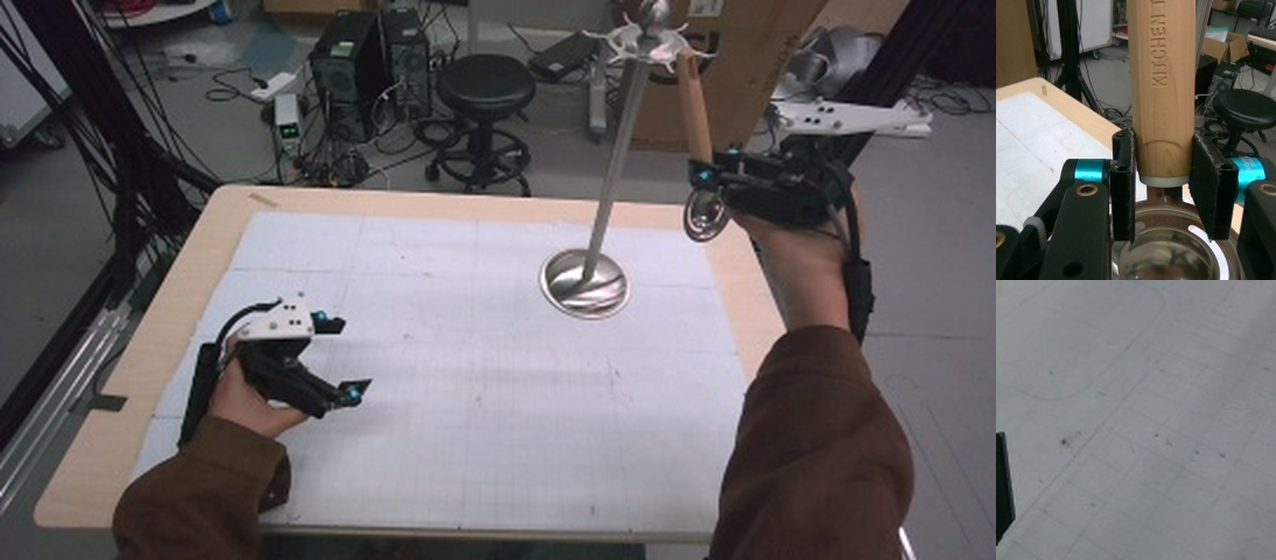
(1) In this image, which is closer: the white gridded mat @ x=1206, y=393 or the spot at x=1188, y=471?
Options: the white gridded mat @ x=1206, y=393 | the spot at x=1188, y=471
Solution: the spot at x=1188, y=471
(2) Answer this for the image: the spot at x=1116, y=517 closer to the camera than the spot at x=1076, y=296?
Options: Yes | No
Solution: Yes
(3) how far away is the spot at x=1033, y=469 from the camera in this shot
Options: 210 mm | 143 mm
Solution: 210 mm
(4) Estimate depth: the spot at x=1166, y=441.
Options: 221 mm | 101 mm
Solution: 221 mm
(5) How far away from the viewer does the spot at x=1095, y=534 sit?
Options: 185 mm | 52 mm | 350 mm | 98 mm
Solution: 185 mm
(6) What depth would a depth sensor at the camera report for the spot at x=1187, y=465?
Options: 123 mm | 73 mm | 43 mm | 209 mm
Solution: 209 mm
(7) What is the direct line distance between the spot at x=1033, y=469 and the white gridded mat @ x=1206, y=393?
Options: 209 mm | 115 mm
Solution: 115 mm
